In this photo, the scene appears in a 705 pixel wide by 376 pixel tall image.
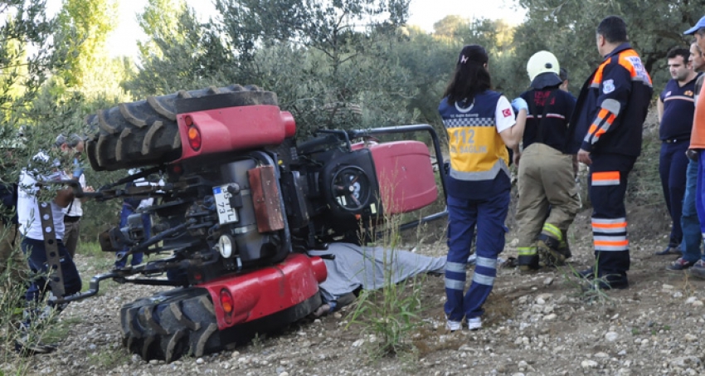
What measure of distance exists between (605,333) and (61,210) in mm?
4589

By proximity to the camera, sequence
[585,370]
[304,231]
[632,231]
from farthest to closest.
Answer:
[632,231] > [304,231] > [585,370]

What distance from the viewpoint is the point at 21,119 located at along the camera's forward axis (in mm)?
5039

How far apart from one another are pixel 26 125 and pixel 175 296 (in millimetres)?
1817

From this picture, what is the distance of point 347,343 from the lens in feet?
17.7

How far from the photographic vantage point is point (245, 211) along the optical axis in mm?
5523

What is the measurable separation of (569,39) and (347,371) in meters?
6.87

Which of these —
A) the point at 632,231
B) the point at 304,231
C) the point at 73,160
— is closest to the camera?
the point at 73,160

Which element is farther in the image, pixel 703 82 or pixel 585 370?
pixel 703 82

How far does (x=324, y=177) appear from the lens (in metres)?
6.46

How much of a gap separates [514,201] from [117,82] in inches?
841

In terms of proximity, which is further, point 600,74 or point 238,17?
point 238,17

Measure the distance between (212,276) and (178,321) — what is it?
448 millimetres

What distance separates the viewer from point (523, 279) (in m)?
6.56

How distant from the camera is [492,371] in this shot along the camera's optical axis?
433cm

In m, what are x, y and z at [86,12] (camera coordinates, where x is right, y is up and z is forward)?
(-10.95, 7.21, 31.11)

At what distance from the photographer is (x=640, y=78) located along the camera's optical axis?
5.57 metres

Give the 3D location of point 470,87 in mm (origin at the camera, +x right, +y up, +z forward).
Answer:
(831, 705, 5305)

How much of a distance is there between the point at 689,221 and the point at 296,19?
221 inches

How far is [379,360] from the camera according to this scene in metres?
4.75

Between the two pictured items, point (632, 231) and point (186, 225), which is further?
point (632, 231)

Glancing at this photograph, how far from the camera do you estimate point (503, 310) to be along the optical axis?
5516 mm

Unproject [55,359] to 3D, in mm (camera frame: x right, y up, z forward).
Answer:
(-2366, -1370, 6023)
